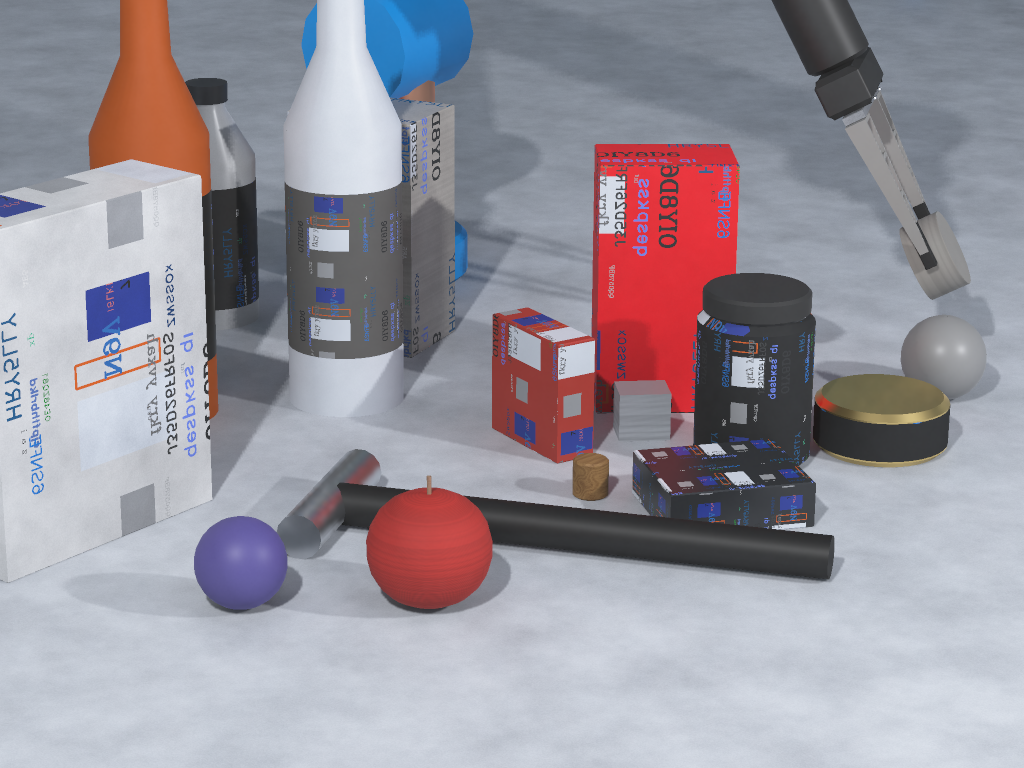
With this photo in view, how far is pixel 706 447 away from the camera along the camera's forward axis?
61.50 inches

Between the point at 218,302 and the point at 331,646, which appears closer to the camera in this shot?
the point at 331,646

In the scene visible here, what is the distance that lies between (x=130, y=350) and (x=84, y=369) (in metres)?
0.035

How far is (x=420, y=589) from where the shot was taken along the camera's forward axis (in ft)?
4.519

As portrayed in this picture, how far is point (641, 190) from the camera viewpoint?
5.419 feet

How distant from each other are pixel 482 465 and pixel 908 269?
0.540 m

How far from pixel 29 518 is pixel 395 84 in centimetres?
57.1

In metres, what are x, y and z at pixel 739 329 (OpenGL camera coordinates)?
(0.137, 0.033, -1.562)

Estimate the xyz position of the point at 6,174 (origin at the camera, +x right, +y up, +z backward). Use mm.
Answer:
(-444, 184, -2274)

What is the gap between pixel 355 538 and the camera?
1498 millimetres

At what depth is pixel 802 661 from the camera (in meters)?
1.346

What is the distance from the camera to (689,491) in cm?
149.4

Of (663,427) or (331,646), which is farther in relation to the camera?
(663,427)

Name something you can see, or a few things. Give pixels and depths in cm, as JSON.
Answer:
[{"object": "can", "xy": [881, 420], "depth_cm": 159.8}, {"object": "ball", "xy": [240, 562], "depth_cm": 137.5}]

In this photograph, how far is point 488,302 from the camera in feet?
6.329

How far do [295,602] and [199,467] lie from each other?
15.7cm

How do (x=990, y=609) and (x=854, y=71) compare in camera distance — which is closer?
(x=990, y=609)

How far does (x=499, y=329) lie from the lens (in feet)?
5.389
